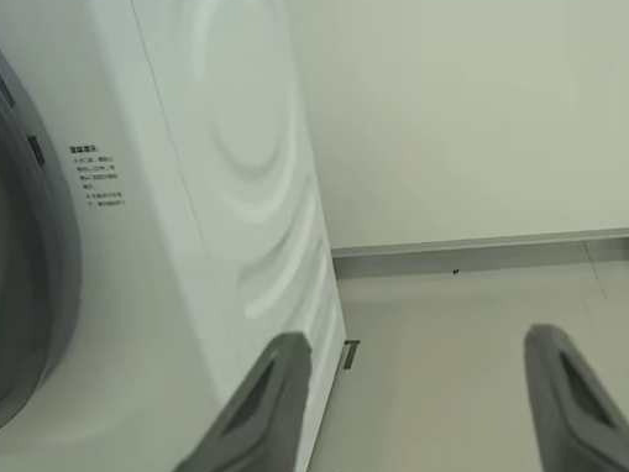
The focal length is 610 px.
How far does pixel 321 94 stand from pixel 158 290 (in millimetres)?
613

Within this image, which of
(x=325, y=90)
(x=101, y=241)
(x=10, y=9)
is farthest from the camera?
(x=325, y=90)

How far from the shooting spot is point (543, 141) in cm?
100.4

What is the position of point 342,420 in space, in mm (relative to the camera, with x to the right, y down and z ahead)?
(39, 253, 827)

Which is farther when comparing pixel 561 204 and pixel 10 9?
pixel 561 204

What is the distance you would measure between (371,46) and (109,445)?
693 mm

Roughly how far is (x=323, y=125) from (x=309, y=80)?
0.07 m

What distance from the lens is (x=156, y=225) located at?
0.47 metres

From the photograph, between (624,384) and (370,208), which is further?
(370,208)

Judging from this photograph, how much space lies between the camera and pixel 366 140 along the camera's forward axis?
104.8 centimetres

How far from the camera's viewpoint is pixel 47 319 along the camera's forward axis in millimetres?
484

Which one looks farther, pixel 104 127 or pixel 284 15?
pixel 284 15

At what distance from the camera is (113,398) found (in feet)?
1.83

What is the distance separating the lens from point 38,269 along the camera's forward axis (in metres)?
0.47

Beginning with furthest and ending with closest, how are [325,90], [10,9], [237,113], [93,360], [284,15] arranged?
[325,90]
[284,15]
[237,113]
[93,360]
[10,9]

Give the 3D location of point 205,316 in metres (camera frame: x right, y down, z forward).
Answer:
(-0.088, 0.068, 0.523)

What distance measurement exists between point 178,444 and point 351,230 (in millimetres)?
620

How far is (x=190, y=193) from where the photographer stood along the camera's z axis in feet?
1.68

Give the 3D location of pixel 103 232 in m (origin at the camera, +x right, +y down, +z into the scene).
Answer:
(-0.153, -0.001, 0.482)

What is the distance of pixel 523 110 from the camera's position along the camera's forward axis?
0.99 m

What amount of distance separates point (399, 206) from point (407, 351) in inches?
10.91

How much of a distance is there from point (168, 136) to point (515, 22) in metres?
0.67

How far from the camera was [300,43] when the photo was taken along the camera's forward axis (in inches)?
39.40
